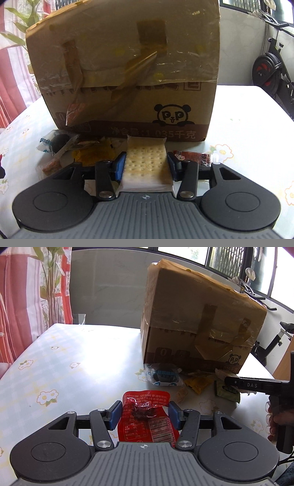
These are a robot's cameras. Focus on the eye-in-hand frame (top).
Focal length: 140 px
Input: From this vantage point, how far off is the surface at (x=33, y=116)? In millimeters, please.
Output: Close to 346 mm.
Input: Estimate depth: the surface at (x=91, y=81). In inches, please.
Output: The camera is 6.3 in from the surface at (x=91, y=81).
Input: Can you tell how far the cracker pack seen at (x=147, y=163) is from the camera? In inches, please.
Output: 4.7 in.
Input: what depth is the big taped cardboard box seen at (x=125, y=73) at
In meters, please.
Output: Somewhere near 0.147 m.
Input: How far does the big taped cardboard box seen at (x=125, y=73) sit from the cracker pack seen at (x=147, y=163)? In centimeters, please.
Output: approx 9.9 cm
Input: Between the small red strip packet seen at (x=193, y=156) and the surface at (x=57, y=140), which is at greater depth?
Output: Probably the surface at (x=57, y=140).
